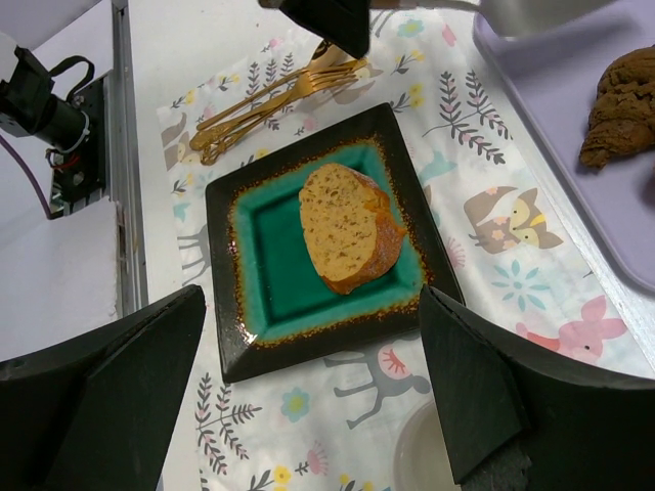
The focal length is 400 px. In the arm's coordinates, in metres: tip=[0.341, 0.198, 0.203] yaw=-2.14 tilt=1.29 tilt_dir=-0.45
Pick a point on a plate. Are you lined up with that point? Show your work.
Plate: pixel (280, 319)
Going straight down, the gripper lands at: (405, 355)
Gap right in the picture: about -0.106 m
Gap up in the picture: about 0.033 m
Picture right, in the arm's axes = (cos(yaw), sin(yaw)) = (cos(-2.14), sin(-2.14)) = (-0.539, -0.842)
Picture up, in the arm's axes = (-sin(yaw), cos(yaw)) = (0.842, -0.539)
Move = gap right * picture right + gap up * picture up = -0.106 * (-0.539, -0.842) + 0.033 * (0.842, -0.539) = (0.085, 0.071) m
New position = tip + move = (0.341, 0.198) + (0.085, 0.071) = (0.426, 0.269) m
Length of the move = sqrt(0.085^2 + 0.071^2) = 0.111 m
Lined up (within 0.02 m)? 0.111 >= 0.02, so no
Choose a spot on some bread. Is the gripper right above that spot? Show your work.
Bread: pixel (353, 235)
Going straight down, the gripper lands at: (405, 355)
Gap right in the picture: about -0.031 m
Gap up in the picture: about 0.092 m
Picture right, in the arm's axes = (cos(yaw), sin(yaw)) = (cos(-2.14), sin(-2.14)) = (-0.539, -0.842)
Picture up, in the arm's axes = (-sin(yaw), cos(yaw)) = (0.842, -0.539)
Move = gap right * picture right + gap up * picture up = -0.031 * (-0.539, -0.842) + 0.092 * (0.842, -0.539) = (0.094, -0.023) m
New position = tip + move = (0.341, 0.198) + (0.094, -0.023) = (0.435, 0.175) m
Length of the move = sqrt(0.094^2 + (-0.023)^2) = 0.097 m
Lined up (within 0.02 m)? 0.097 >= 0.02, so no
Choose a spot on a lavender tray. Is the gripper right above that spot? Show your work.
Lavender tray: pixel (551, 71)
Going straight down, the gripper lands at: (405, 355)
Gap right in the picture: about 0.139 m
Gap up in the picture: about 0.227 m
Picture right, in the arm's axes = (cos(yaw), sin(yaw)) = (cos(-2.14), sin(-2.14)) = (-0.539, -0.842)
Picture up, in the arm's axes = (-sin(yaw), cos(yaw)) = (0.842, -0.539)
Move = gap right * picture right + gap up * picture up = 0.139 * (-0.539, -0.842) + 0.227 * (0.842, -0.539) = (0.116, -0.239) m
New position = tip + move = (0.341, 0.198) + (0.116, -0.239) = (0.457, -0.041) m
Length of the move = sqrt(0.116^2 + (-0.239)^2) = 0.266 m
Lined up (within 0.02 m)? 0.266 >= 0.02, so no
